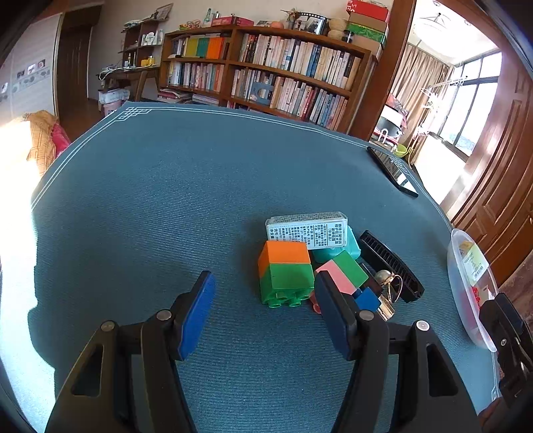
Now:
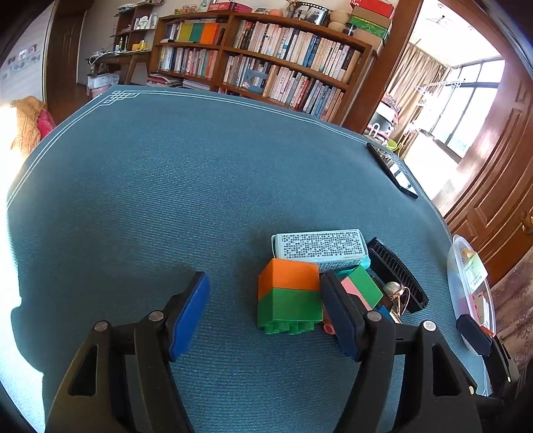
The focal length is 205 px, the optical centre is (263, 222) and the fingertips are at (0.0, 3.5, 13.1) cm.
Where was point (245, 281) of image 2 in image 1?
[245, 263]
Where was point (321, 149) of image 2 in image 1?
[322, 154]
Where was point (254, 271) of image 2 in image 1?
[253, 254]
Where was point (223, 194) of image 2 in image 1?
[226, 195]
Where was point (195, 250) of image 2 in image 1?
[201, 240]
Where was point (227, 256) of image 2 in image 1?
[228, 244]
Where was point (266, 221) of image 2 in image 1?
[263, 216]
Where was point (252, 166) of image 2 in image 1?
[252, 171]
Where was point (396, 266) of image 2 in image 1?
[388, 256]
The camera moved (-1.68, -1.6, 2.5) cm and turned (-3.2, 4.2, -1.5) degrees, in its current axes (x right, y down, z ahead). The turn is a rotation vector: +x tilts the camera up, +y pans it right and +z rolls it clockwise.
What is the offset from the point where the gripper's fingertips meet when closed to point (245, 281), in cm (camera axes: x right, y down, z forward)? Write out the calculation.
Match in image 1: (245, 263)
Lens distortion: small
With the camera's turn undone = (245, 263) rotated by (3.2, -4.2, 1.5) degrees = (229, 251)
Shift in y = 251 − 281 = -30 px
Pixels from centre = 251 − 222 = 29 px
Depth = (focal length × move down − pixels from centre × move ahead) ÷ shift = (205 × (-1.6) − 29 × 2.5) ÷ (-30) = (-328 − 72.5) ÷ (-30) = -400.5 ÷ (-30) = 13.3 cm
Right of the camera ≈ -1.2 cm
Down from the camera ≈ 4.0 cm
From the fingertips = (right, down, depth) − fingertips = (-1.2, 4.0, 13.3) − (0.0, 3.5, 13.1) = (-1.2, 0.5, 0.2) cm
Between the fingers? yes
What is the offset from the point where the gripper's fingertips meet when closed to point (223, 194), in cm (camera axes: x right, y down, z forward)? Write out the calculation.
Match in image 1: (226, 195)
Lens distortion: small
With the camera's turn undone = (226, 195) rotated by (3.2, -4.2, 1.5) degrees = (211, 182)
Shift in x = 211 − 223 = -12 px
Pixels from centre = 211 − 263 = -52 px
Depth = (focal length × move right − pixels from centre × move ahead) ÷ shift = (205 × (-1.68) − (-52) × 2.5) ÷ (-12) = (-344.4 − (-130)) ÷ (-12) = -214.4 ÷ (-12) = 17.9 cm
Right of the camera = (x − centre x) × depth ÷ focal length = (223 − 263) × 17.9 ÷ 205 = -3.5 cm
Down from the camera = (y − centre y) × depth ÷ focal length = (194 − 222) × 17.9 ÷ 205 = -2.4 cm
From the fingertips = (right, down, depth) − fingertips = (-3.5, -2.4, 17.9) − (0.0, 3.5, 13.1) = (-3.5, -5.9, 4.8) cm
Between the fingers? no
